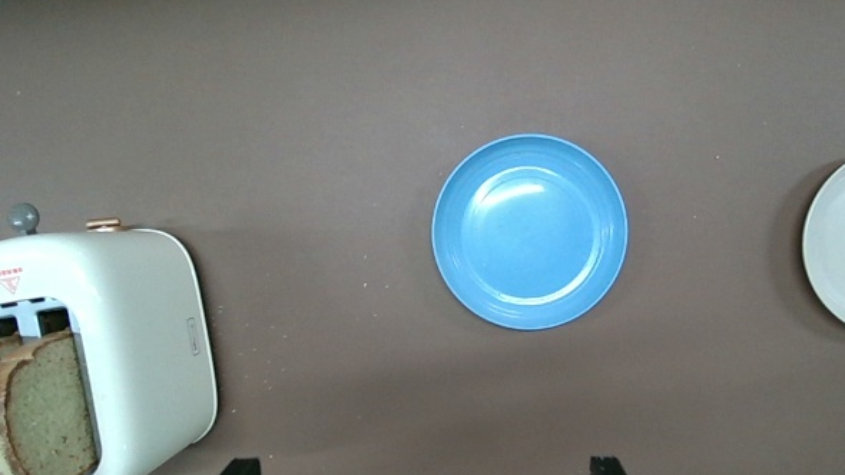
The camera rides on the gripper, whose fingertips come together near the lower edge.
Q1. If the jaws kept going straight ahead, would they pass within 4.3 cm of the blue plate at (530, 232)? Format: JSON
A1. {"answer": false}

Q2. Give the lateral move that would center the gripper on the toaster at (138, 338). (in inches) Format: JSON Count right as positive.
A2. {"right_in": -10.5}

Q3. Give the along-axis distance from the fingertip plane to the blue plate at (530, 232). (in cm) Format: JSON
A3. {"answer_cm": 42.2}

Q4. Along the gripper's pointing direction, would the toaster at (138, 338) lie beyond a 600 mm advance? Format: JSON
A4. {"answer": false}

